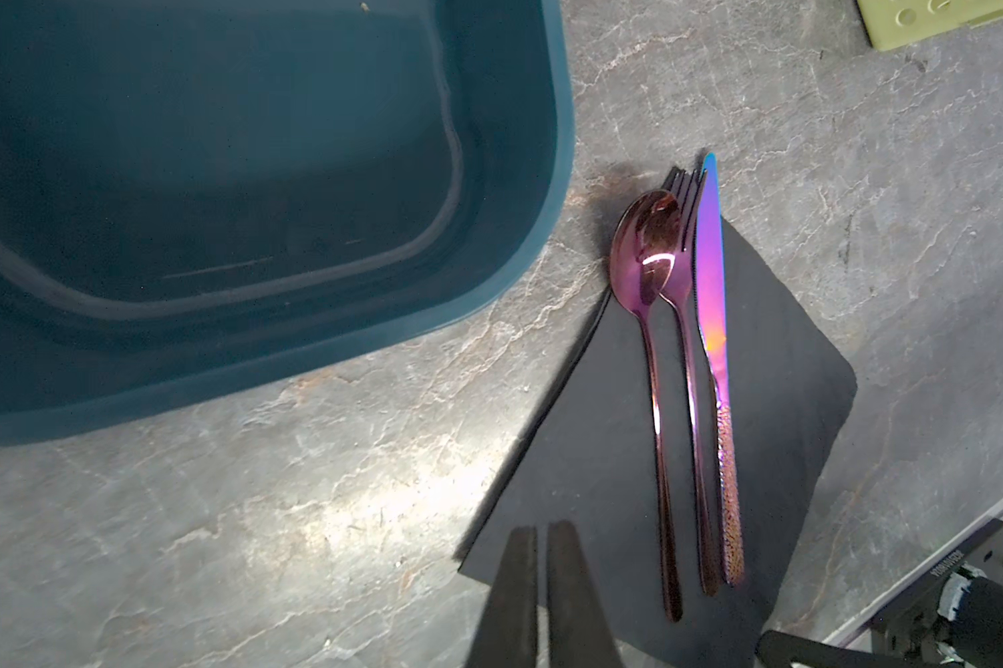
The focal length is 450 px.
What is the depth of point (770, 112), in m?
0.251
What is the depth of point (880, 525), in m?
0.327
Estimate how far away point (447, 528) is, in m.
0.186
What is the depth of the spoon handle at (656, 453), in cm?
22.7
